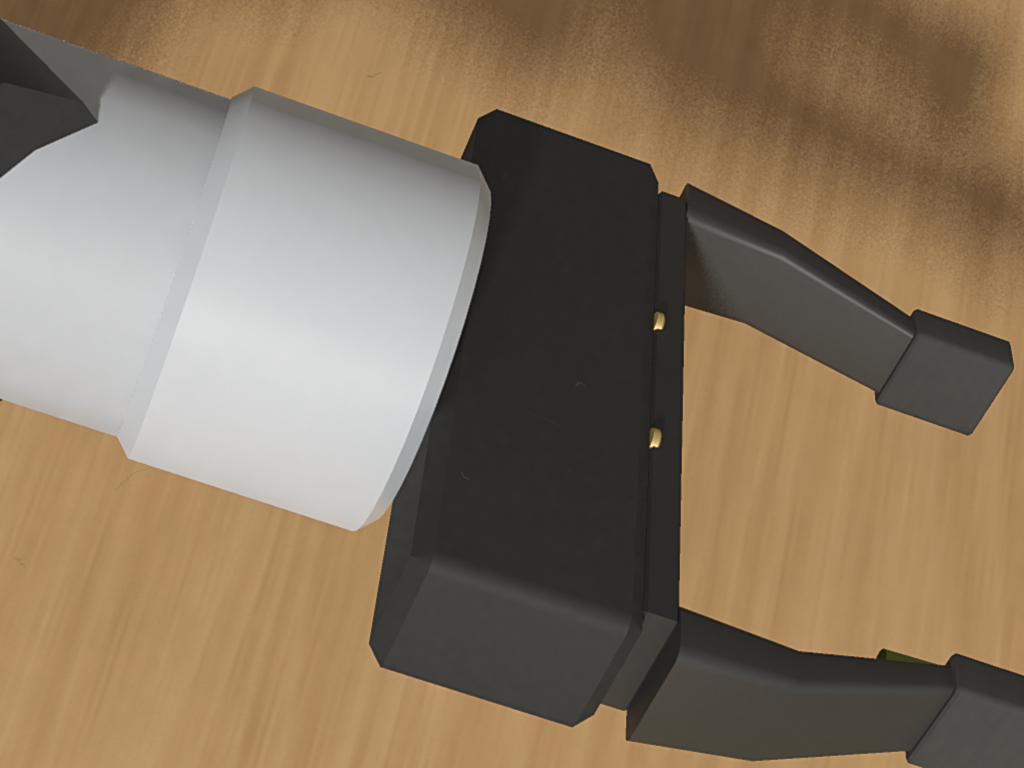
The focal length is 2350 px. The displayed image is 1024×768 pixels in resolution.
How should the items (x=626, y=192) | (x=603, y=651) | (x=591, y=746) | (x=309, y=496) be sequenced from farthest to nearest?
(x=591, y=746) > (x=626, y=192) > (x=309, y=496) > (x=603, y=651)

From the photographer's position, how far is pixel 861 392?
2.085 ft

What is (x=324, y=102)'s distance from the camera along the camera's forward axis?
695 mm

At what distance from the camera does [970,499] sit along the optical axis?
2.023 ft

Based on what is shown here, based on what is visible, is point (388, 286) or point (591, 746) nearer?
point (388, 286)

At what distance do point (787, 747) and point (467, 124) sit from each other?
1.115 ft

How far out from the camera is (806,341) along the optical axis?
47.5cm

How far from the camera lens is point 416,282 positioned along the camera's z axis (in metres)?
0.384

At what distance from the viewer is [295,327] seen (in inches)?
14.96

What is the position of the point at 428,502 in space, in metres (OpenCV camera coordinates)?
(-0.013, 0.019, 0.370)

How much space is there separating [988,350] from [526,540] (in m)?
0.138

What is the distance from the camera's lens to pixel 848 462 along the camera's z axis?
624mm

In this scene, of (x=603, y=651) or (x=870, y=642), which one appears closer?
(x=603, y=651)

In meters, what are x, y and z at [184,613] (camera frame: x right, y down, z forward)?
(-0.084, 0.059, 0.606)

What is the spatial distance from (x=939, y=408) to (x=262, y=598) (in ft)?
0.682

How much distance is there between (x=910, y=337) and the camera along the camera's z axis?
46.5 cm

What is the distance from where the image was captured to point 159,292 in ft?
1.246

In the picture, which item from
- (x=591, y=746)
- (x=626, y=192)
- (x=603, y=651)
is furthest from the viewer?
(x=591, y=746)

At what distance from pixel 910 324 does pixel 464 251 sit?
0.117m

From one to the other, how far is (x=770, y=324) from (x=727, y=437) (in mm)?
156

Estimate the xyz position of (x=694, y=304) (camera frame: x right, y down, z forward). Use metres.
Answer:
(0.037, -0.016, 0.476)

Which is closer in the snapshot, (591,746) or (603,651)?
(603,651)

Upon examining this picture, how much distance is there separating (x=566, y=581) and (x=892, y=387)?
12.9 cm
